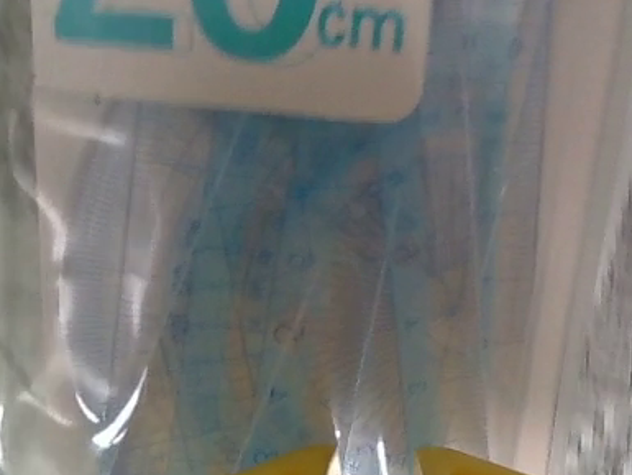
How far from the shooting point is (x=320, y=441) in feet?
0.321

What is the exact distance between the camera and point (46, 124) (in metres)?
0.083

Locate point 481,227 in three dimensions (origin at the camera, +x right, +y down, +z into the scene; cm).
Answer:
(2.4, -0.1, 9.3)

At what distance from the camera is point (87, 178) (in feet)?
0.280

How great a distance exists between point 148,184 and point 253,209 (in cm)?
1.4

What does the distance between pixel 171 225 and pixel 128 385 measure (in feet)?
0.079

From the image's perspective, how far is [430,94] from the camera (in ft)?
0.287

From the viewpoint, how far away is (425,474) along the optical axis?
80 mm

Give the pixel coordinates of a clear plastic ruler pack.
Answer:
[311, 257]

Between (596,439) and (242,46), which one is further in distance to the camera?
(596,439)

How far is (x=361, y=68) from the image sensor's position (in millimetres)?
85

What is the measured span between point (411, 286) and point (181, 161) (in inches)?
1.45

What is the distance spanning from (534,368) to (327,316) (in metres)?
0.035

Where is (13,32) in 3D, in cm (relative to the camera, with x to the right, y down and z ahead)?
(-3.7, -2.5, 8.0)

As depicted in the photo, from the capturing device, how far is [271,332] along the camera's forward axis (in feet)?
0.305

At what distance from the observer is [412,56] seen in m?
0.086
